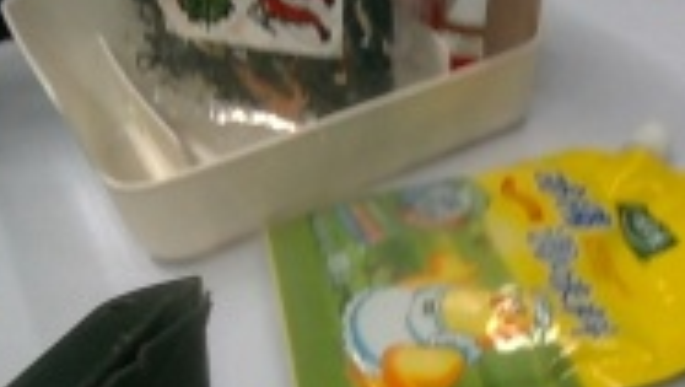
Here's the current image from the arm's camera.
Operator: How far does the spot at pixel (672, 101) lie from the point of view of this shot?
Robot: ~42.7 cm
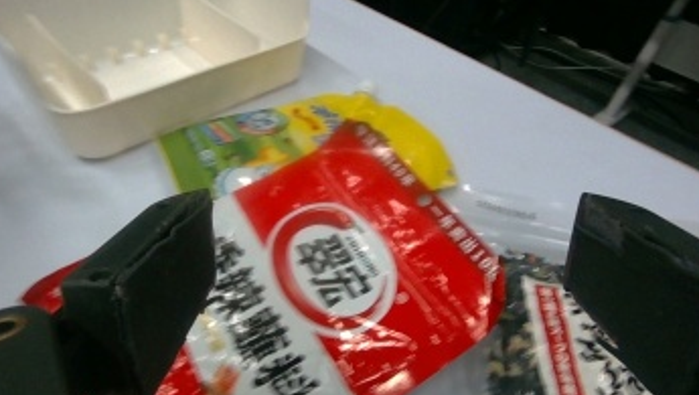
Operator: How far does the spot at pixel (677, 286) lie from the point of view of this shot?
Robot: ~6.7 cm
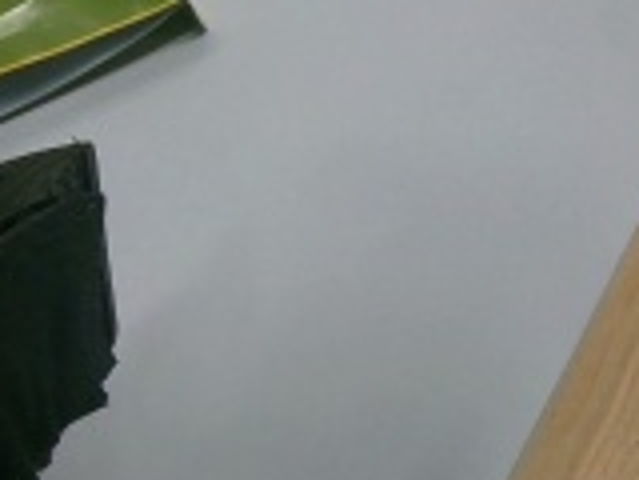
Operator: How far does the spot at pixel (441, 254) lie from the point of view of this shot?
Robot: ~17.6 cm
